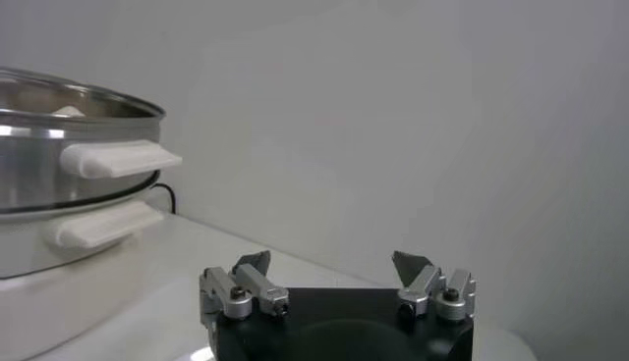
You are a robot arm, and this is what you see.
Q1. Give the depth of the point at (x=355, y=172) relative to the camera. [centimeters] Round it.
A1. 53

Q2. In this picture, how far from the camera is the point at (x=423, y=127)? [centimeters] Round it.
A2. 50

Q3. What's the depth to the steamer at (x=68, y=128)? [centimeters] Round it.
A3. 24

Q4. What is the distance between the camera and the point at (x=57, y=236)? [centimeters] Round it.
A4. 25

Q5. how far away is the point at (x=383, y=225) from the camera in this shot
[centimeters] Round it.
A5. 54

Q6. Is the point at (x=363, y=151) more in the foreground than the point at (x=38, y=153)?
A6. no

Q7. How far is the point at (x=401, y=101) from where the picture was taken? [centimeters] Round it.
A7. 50

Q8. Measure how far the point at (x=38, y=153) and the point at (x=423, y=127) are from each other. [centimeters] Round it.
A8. 45

